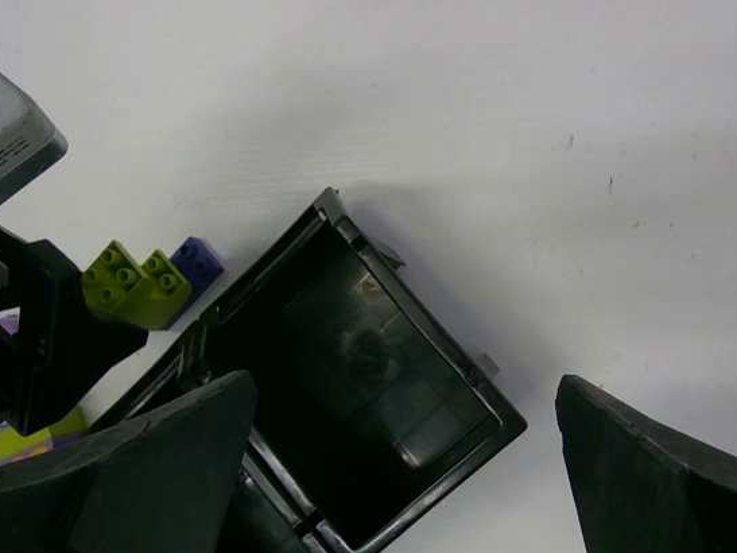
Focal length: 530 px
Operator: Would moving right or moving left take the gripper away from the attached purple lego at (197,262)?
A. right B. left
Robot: A
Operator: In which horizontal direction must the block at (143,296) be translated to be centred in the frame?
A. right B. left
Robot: A
